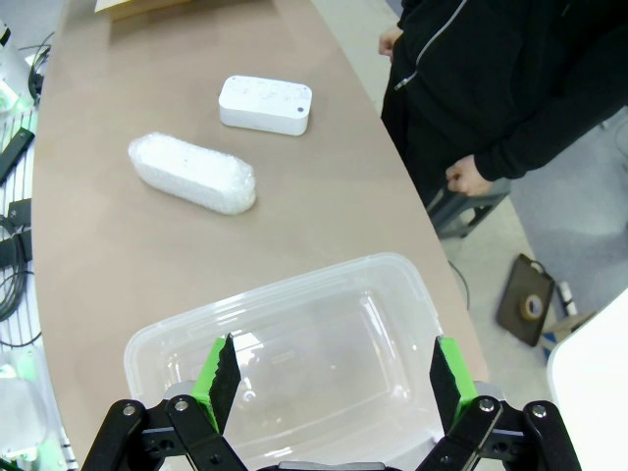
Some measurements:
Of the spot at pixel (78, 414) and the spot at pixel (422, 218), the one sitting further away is the spot at pixel (422, 218).
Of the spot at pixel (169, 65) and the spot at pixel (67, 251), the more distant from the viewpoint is the spot at pixel (169, 65).
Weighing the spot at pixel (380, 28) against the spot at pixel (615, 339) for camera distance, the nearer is the spot at pixel (615, 339).
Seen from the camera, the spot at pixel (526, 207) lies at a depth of 1694 mm.
